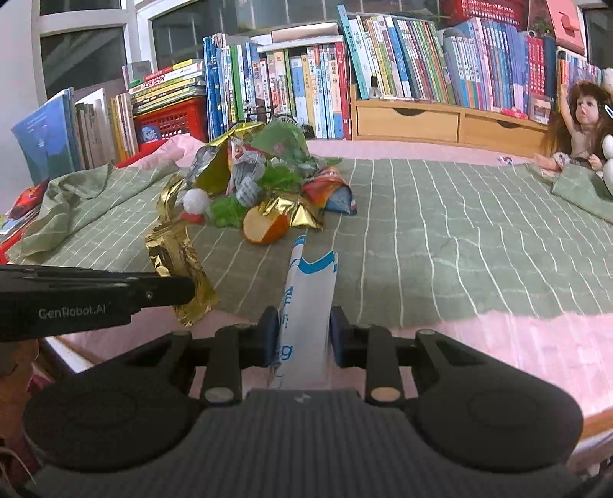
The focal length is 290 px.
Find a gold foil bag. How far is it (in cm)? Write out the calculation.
Pixel: (301, 213)
Edge pixels: (266, 198), (323, 223)
Apparent span = √((323 - 266)² + (223 - 198)²) = 62 px
True span ≈ 6.4 cm
Distance = focal length × true span / apparent span = 290 × 6.4 / 62 = 29.9 cm
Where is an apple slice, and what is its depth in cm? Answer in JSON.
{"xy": [260, 229], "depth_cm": 27.2}
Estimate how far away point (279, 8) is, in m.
0.688
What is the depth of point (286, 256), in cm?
25.6
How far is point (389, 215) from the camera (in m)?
0.297
